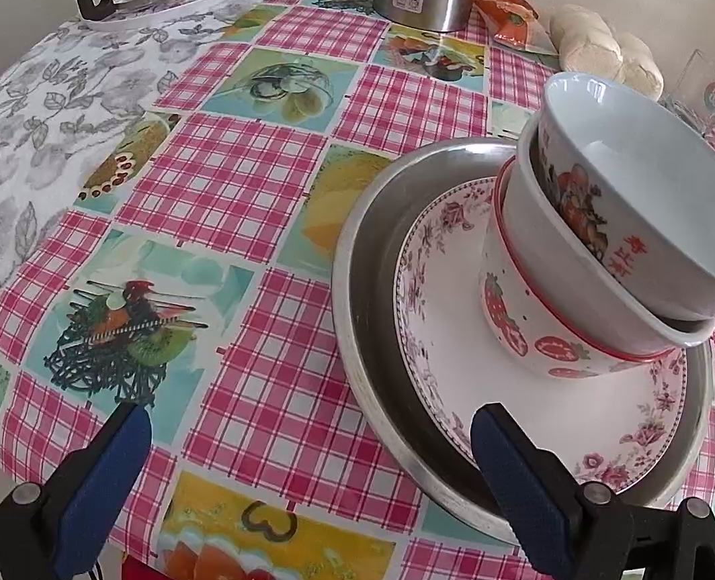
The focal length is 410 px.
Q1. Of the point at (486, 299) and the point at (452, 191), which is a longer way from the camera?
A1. The point at (452, 191) is farther.

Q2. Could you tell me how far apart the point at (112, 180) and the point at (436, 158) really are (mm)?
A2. Around 236 mm, point to point.

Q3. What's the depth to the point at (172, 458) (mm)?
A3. 182 mm.

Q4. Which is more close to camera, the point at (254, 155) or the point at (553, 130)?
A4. Should be the point at (553, 130).

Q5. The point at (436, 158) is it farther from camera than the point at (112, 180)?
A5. No.

